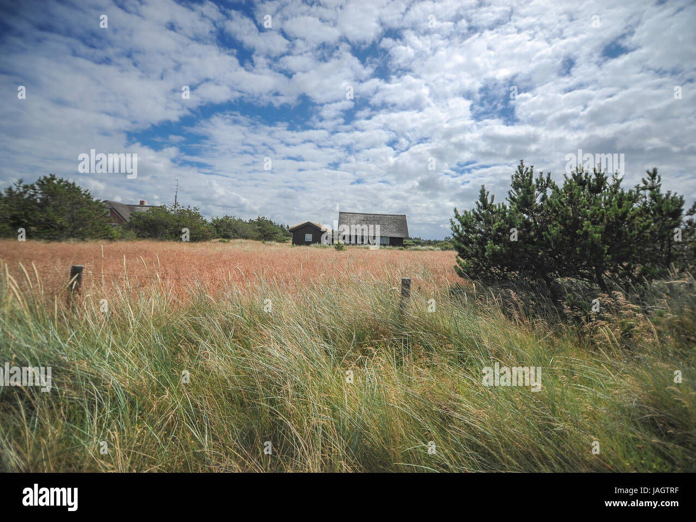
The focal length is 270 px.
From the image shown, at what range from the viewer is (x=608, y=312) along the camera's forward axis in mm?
3920

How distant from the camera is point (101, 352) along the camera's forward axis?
115 inches

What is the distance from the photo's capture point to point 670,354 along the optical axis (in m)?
2.33

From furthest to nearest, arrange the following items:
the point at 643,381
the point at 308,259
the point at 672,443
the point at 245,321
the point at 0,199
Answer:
the point at 308,259 > the point at 0,199 > the point at 245,321 > the point at 643,381 > the point at 672,443

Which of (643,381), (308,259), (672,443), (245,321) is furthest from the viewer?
(308,259)

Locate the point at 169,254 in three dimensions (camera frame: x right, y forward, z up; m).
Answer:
(-6.65, 10.10, 0.24)

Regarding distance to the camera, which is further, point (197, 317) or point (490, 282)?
point (490, 282)

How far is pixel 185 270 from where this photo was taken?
6574 mm

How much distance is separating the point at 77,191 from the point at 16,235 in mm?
7628

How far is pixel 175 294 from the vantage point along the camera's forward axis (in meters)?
4.54

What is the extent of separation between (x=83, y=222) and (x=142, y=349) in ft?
37.1

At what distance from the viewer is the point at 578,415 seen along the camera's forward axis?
197 centimetres

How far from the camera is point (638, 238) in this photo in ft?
14.5

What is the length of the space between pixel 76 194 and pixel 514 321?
52.3 feet

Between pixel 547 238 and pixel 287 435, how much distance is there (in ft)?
17.5

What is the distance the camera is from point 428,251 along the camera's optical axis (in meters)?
27.8

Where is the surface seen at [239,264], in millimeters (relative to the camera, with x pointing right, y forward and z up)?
(-3372, 8370, -109)

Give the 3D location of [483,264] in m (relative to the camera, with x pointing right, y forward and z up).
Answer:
(3.12, 6.16, -0.08)

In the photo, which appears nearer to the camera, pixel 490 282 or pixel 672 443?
pixel 672 443

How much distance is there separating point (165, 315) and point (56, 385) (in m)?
1.41

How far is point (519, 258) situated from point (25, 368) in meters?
7.14

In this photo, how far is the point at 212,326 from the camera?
3658mm
